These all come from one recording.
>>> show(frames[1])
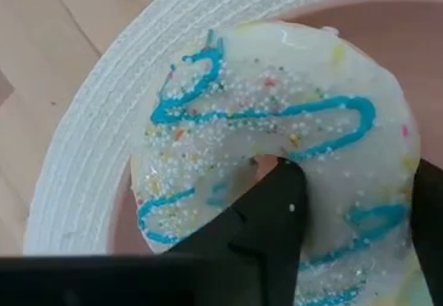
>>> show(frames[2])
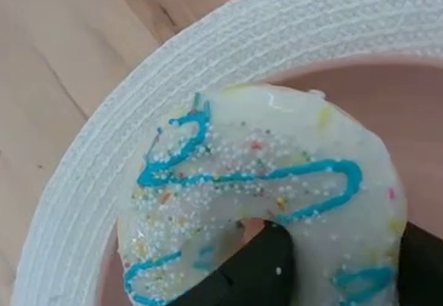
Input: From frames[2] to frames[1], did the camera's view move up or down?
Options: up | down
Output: down
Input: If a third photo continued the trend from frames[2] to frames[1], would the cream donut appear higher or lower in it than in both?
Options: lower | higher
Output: higher
